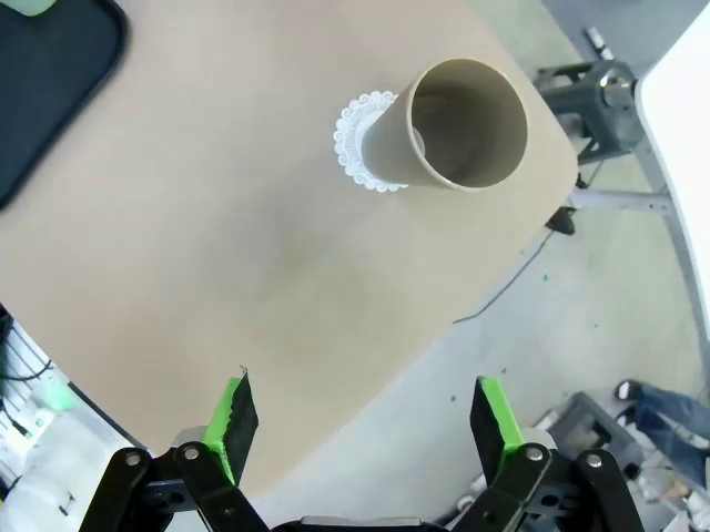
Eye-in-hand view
- Which sits closer to the camera, the surface at 328,53 or the surface at 479,341, in this frame?
- The surface at 328,53.
- What's the camera depth reading for the surface at 617,121? I need it in centimetres.
- Around 95.1 cm.
- Distance of the surface at 179,30 from the lens? I need it in centimetres.
- Around 30.2 cm.
- How far back from the lens is the surface at 336,500? I need it in centimetres.
- Around 140.3 cm.
- Please tell me the depth of the surface at 51,186 as seen from the camera. I need it in centimetres.
- Around 30.2 cm.
- Give the depth of the surface at 169,354 relative to the camera. I need it in centimetres.
- Around 36.1 cm.
- How far off is the surface at 617,121 from the surface at 328,53? I need it in centimetres.
- Around 104.0 cm.
